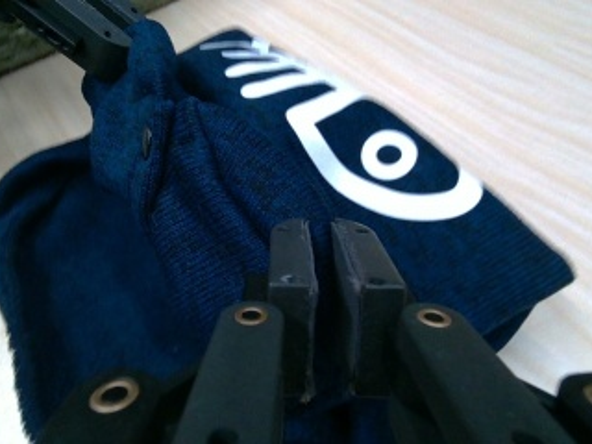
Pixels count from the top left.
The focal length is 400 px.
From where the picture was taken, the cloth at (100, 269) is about 17.2 cm away.
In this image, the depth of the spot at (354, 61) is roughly 26.3 cm.
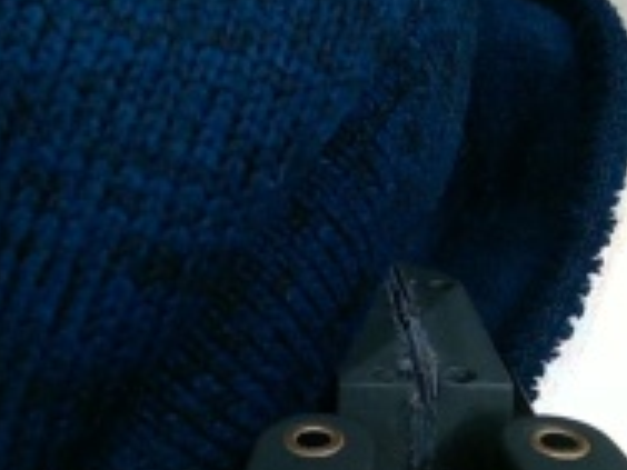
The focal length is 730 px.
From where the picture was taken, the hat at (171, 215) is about 8.1 cm away.
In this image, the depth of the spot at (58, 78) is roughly 6.6 cm.
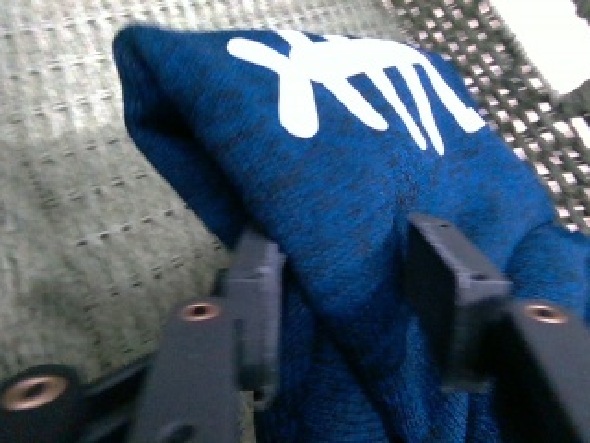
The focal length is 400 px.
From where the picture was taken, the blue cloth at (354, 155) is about 10.7 cm away.
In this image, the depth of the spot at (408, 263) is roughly 9.8 cm.
